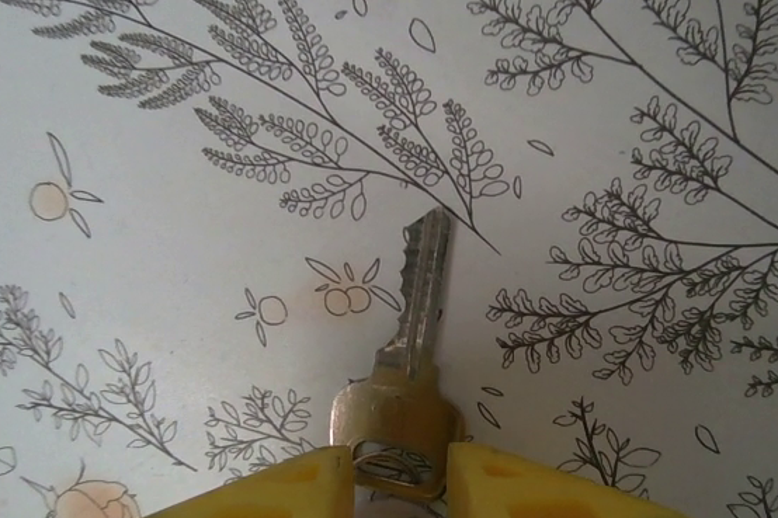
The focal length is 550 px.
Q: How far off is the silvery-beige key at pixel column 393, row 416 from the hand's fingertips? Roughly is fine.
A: My estimate: 1 centimetre.
